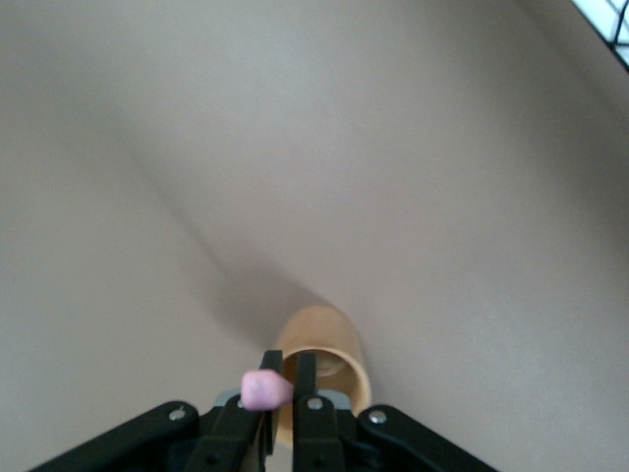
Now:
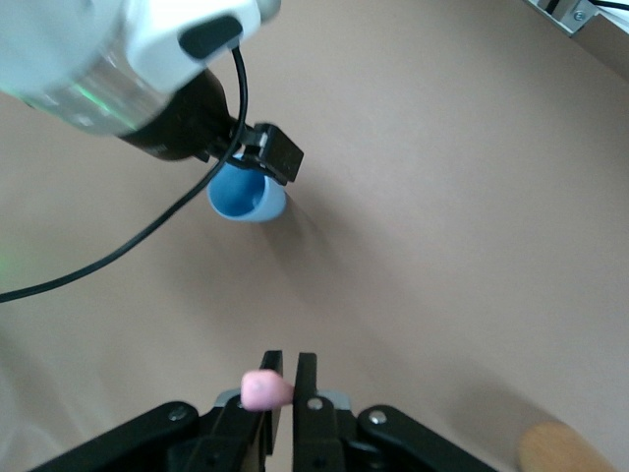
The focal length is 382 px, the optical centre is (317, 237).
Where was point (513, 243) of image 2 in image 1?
[286, 99]
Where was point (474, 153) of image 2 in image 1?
out of view
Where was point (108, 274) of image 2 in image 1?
out of view
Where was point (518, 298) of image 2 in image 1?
[287, 166]
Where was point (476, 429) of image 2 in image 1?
[232, 320]
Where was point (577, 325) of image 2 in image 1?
[348, 200]
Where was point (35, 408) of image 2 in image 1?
out of view
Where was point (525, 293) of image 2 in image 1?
[295, 160]
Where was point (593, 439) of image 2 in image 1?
[353, 325]
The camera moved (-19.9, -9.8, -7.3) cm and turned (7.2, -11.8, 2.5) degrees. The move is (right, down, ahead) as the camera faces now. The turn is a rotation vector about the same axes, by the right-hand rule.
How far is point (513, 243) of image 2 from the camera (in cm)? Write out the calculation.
Same point in image 1: (286, 99)
Lens distortion: small
Corrected for the turn = (286, 99) rotated by (-7.2, 11.8, -2.5) degrees = (360, 151)
Parallax in x = 360 - 513 = -153 px
Pixels from centre = 360 - 317 = 43 px
Depth = (focal length * move right - pixels from centre * move ahead) / parallax = (382 * (-19.9) - 43 * (-7.3)) / (-153) = (-7601.8 - (-313.9)) / (-153) = -7287.9 / (-153) = 47.6 cm
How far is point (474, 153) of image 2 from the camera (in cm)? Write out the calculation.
Same point in image 1: out of view, so can't triangulate
Depth by eye ≈ 48.6 cm
